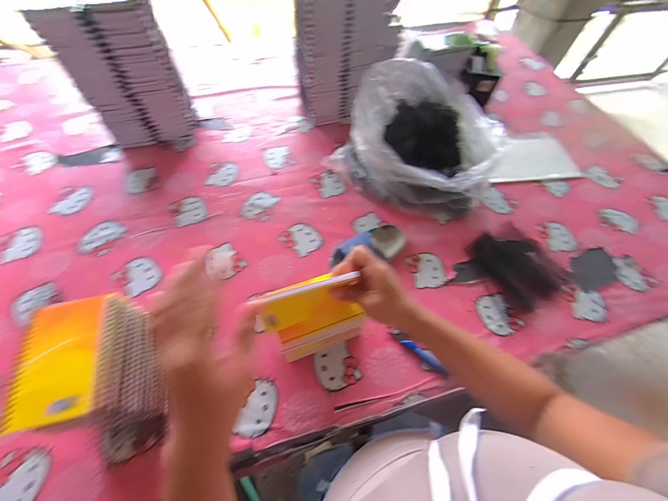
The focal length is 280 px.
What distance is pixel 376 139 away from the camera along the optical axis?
59.8cm

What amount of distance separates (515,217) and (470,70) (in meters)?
0.484

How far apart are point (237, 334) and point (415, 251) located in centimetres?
45.2

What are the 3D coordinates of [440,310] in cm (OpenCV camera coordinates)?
(20.4, 11.5, 54.2)

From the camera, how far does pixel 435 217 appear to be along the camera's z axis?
0.637 m

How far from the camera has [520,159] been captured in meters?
0.891

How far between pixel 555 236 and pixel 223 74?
3.530 feet

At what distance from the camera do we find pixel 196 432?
0.214m

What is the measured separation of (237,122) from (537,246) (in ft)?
2.645

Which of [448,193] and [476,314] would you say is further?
[448,193]

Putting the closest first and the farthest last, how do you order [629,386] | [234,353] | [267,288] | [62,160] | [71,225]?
[234,353]
[267,288]
[71,225]
[62,160]
[629,386]

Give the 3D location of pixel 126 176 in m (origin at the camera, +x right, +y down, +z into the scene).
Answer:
(-0.482, -0.172, 0.657)

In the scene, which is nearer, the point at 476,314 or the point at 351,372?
the point at 351,372

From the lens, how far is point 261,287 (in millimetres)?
524

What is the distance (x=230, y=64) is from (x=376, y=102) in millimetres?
678

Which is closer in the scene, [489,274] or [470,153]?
[489,274]

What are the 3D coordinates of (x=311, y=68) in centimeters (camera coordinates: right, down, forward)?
(-5.3, -43.4, 67.5)

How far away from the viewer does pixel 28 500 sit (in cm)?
37.6

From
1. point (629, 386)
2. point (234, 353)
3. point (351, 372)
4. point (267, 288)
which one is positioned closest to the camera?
point (234, 353)

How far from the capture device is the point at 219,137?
2.435 ft

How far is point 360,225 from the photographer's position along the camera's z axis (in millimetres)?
626

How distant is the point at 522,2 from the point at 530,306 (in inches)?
86.95

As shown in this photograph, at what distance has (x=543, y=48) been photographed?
196.5 centimetres
